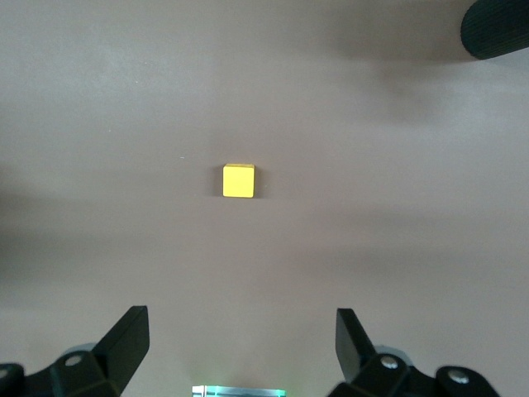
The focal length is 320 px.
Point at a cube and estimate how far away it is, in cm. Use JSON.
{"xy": [238, 181], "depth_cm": 52.2}
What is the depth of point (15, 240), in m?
0.589
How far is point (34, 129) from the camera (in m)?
0.546
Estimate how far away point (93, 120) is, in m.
0.545
